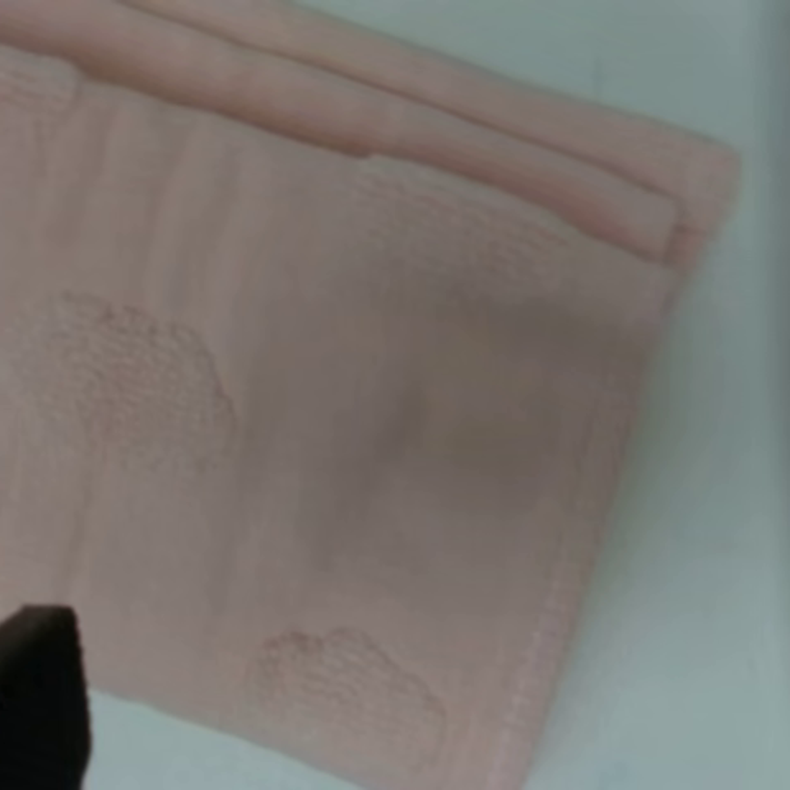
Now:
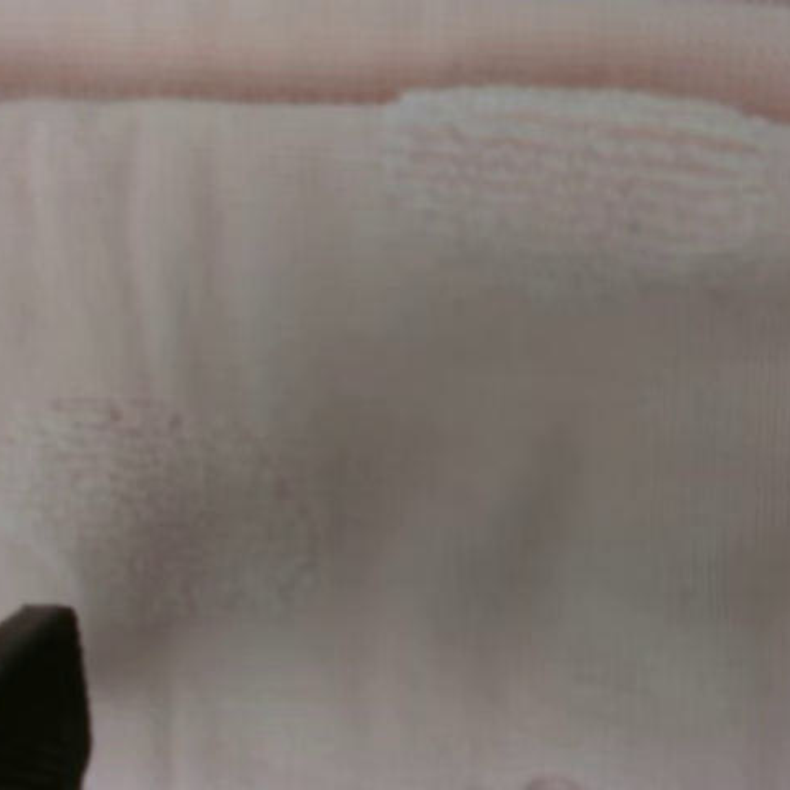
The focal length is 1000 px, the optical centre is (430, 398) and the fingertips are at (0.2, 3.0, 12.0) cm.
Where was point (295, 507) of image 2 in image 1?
[226, 405]
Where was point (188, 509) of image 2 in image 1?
[145, 393]
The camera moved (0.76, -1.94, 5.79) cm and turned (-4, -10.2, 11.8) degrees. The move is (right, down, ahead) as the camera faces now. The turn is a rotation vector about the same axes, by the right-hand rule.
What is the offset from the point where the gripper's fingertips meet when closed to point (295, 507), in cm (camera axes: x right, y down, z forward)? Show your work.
Same point in image 1: (226, 405)
Lens distortion: small
Without the rotation = (226, 405) rotated by (4, 10.2, -11.8) degrees = (404, 359)
Parallax in y = 359 - 507 = -148 px
Pixels from centre = 359 - 398 = -39 px
Depth = (focal length · move down - pixels from centre · move ahead) / parallax = (1000 · (-1.94) - (-39) · 5.79) / (-148) = (-1940 - (-225.81)) / (-148) = -1714.19 / (-148) = 11.6 cm
Right of the camera = (x - centre x) · depth / focal length = (295 - 430) · 11.6 / 1000 = -1.6 cm
Down from the camera = (y - centre y) · depth / focal length = (507 - 398) · 11.6 / 1000 = 1.3 cm
Offset = (right, down, depth) - fingertips = (-1.6, 1.3, 11.6) - (0.2, 3.0, 12.0) = (-1.8, -1.7, -0.4) cm
Is that point where the fingertips would close? maybe
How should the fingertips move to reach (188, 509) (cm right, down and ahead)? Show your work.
Same point in image 1: (145, 393)
Lens distortion: small
Without the rotation = (145, 393) rotated by (4, 10.2, -11.8) degrees = (326, 363)
Parallax in y = 363 - 509 = -146 px
Pixels from centre = 363 - 398 = -35 px
Depth = (focal length · move down - pixels from centre · move ahead) / parallax = (1000 · (-1.94) - (-35) · 5.79) / (-146) = (-1940 - (-202.65)) / (-146) = -1737.35 / (-146) = 11.9 cm
Right of the camera = (x - centre x) · depth / focal length = (188 - 430) · 11.9 / 1000 = -2.9 cm
Down from the camera = (y - centre y) · depth / focal length = (509 - 398) · 11.9 / 1000 = 1.3 cm
Offset = (right, down, depth) - fingertips = (-2.9, 1.3, 11.9) - (0.2, 3.0, 12.0) = (-3.1, -1.7, -0.1) cm
Is that point where the fingertips would close? maybe
